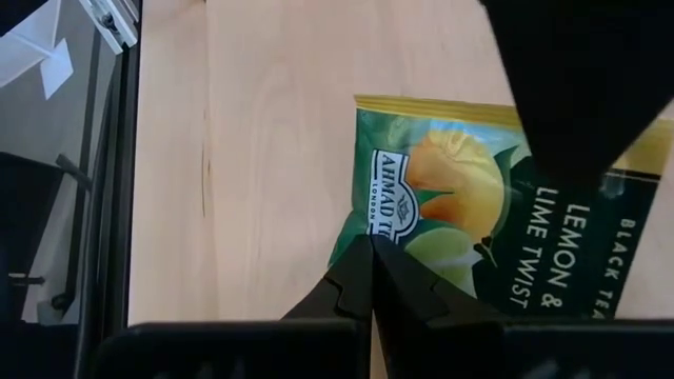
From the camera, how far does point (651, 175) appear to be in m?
0.076

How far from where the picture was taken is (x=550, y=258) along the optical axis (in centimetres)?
8.2

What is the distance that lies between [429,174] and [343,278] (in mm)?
38

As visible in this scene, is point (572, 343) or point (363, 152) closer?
point (572, 343)

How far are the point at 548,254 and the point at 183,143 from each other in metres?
0.123

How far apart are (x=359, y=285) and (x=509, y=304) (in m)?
0.041

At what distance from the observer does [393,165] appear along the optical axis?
0.096 meters

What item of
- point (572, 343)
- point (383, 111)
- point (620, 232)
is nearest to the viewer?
point (572, 343)

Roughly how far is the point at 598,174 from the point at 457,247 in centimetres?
3.6

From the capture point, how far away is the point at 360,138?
10.0 centimetres

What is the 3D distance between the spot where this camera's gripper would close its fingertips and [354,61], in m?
0.060

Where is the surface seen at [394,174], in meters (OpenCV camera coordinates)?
(0.014, -0.005, 0.095)

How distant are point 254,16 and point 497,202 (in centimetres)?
11.0

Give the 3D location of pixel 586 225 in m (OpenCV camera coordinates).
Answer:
(0.057, 0.008, 0.080)

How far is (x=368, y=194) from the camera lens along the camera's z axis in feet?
0.322

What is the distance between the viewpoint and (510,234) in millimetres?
85

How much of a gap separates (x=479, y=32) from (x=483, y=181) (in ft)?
0.144

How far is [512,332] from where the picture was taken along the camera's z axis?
0.035 meters

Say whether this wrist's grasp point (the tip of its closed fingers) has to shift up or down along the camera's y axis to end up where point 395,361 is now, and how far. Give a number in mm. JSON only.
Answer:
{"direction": "down", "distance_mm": 21}

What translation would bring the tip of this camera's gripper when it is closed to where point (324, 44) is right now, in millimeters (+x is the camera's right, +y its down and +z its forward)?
(-17, -68, 6)

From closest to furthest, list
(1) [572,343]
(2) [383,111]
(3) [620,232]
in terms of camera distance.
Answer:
(1) [572,343], (3) [620,232], (2) [383,111]

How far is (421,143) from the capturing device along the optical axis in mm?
93

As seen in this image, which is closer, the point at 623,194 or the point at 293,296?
the point at 623,194

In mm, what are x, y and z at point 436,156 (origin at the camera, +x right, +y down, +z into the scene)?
(25, -9, 92)

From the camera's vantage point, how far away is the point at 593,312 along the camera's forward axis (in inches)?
3.04

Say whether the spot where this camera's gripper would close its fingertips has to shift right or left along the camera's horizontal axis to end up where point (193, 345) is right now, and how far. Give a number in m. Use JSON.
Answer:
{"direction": "left", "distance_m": 0.026}

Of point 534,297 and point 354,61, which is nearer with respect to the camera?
point 534,297
